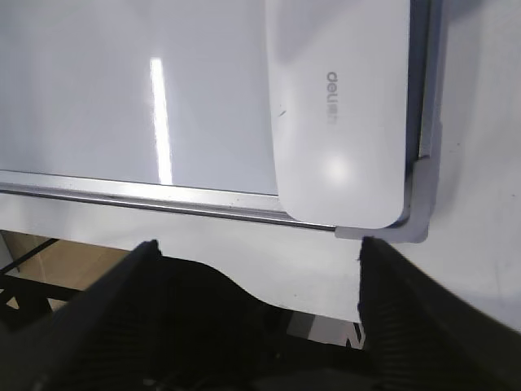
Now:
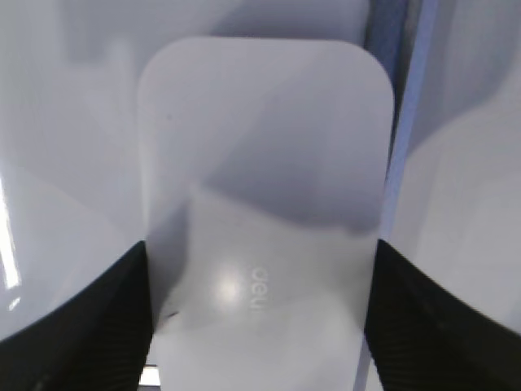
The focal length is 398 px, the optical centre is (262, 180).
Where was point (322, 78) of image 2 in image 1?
out of view
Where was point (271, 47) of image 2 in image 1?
out of view
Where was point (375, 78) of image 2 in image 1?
out of view
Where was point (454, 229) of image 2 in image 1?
[508, 88]
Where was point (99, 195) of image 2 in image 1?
[245, 75]
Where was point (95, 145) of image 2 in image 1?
[244, 39]
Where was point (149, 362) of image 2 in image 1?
[270, 192]
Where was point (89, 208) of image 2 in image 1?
[238, 85]
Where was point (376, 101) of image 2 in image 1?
out of view
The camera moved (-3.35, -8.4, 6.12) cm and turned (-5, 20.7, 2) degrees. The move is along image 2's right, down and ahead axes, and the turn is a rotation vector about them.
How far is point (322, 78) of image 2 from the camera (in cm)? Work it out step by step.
Match in image 1: out of view, so can't triangulate
Estimated depth ≈ 9.4 cm
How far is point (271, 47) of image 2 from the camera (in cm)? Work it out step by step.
Match in image 1: out of view, so can't triangulate
Estimated depth ≈ 9.2 cm
